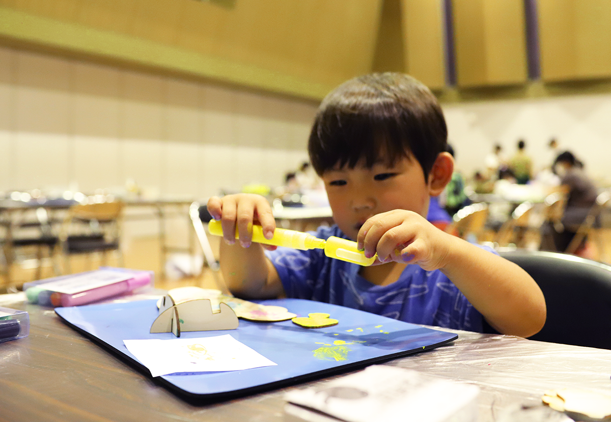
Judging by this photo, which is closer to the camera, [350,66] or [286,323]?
[286,323]

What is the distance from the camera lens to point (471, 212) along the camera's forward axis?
3.40 meters

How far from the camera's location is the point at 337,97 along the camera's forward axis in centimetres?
88

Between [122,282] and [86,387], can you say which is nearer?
[86,387]

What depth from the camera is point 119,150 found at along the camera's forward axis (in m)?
6.36

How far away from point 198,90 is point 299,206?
426 centimetres

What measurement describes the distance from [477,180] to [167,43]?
4.84 m

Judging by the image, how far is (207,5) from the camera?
6379 mm

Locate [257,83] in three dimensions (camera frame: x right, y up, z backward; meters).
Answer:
(-0.75, 1.98, -7.32)

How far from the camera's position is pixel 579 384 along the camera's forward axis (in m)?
0.42

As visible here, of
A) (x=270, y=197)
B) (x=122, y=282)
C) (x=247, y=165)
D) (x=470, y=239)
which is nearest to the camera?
(x=122, y=282)

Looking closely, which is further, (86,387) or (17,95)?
(17,95)

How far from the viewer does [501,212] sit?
6.80 metres

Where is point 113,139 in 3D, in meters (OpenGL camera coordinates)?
(-2.57, 0.96, -6.29)

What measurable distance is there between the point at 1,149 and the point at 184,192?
252 centimetres

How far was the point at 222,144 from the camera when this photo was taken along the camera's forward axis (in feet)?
25.2

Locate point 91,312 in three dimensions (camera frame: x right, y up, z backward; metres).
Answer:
(-0.31, -0.15, -0.68)

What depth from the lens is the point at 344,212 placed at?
838 millimetres

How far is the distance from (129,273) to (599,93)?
9246 millimetres

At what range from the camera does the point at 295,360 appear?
46cm

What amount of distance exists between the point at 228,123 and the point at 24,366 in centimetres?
750

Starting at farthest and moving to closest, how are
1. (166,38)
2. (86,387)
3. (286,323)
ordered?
(166,38)
(286,323)
(86,387)

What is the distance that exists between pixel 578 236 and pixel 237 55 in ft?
16.8
